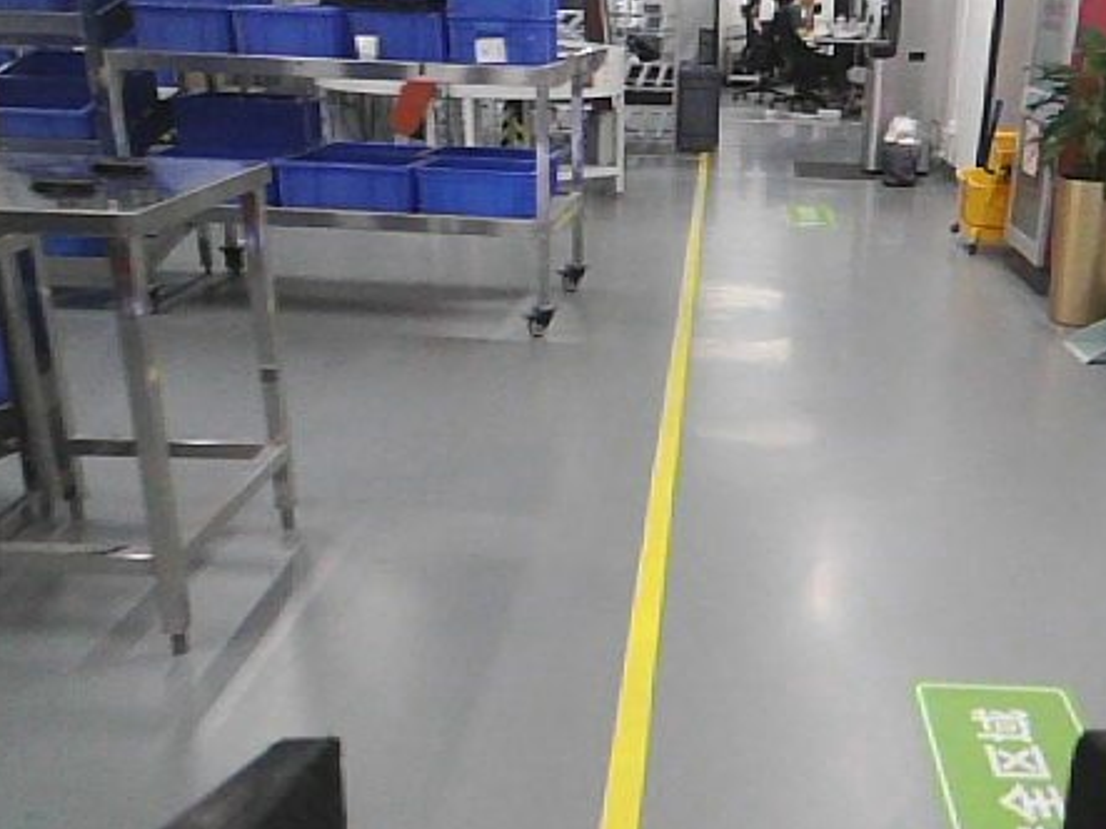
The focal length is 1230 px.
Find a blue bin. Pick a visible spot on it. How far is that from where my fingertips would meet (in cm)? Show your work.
Where the fingertips would meet: at (708, 826), depth ≈ 12.0 cm
Blue bin: at (293, 31), depth ≈ 404.1 cm
Forward = object depth − fingertip depth = 404.1 − 12.0 = 392.1 cm
Right of the fingertips ≈ -134.3 cm
Down from the fingertips ≈ -161.2 cm
Straight-line distance = √(forward² + right² + down²) = √(392.1² + (-134.3)² + (-161.2)²) = 444.7 cm
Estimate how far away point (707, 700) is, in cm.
211.8
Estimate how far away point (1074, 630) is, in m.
2.414
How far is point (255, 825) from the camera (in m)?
0.097
